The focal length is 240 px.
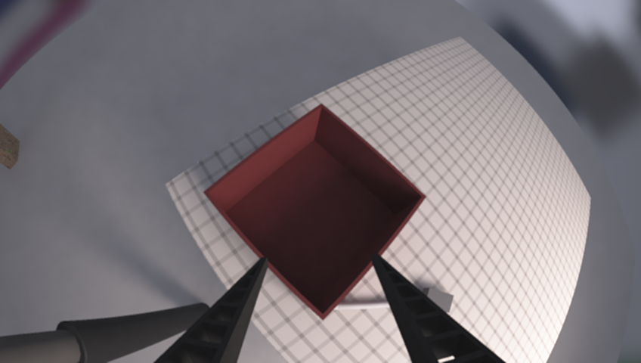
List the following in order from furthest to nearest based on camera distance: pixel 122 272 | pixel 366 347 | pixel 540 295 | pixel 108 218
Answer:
pixel 108 218 > pixel 122 272 > pixel 540 295 > pixel 366 347

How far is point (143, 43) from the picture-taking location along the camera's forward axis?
1.51 metres

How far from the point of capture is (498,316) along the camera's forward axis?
322 millimetres

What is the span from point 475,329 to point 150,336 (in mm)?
684

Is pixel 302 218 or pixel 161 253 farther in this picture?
pixel 161 253

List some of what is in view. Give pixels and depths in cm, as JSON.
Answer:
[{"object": "block", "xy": [439, 298], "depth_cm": 31.0}, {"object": "pen", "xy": [362, 305], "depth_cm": 30.3}, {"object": "bin", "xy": [317, 206], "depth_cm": 35.8}]

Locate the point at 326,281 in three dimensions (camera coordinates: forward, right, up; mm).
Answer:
(316, 8, -138)

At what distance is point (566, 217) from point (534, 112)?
0.39 meters

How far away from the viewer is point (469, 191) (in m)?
0.42

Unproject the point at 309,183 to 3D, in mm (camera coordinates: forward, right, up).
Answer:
(371, -17, -3)

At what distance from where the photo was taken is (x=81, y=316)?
2.317 feet

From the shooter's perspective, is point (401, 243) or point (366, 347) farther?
point (401, 243)

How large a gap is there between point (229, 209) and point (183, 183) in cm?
9.2

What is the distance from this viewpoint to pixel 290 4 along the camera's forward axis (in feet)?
6.35

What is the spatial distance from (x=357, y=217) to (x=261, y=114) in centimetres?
115.0

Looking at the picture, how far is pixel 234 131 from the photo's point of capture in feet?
4.19

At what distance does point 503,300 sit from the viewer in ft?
1.10

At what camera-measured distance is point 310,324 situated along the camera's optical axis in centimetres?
29.2
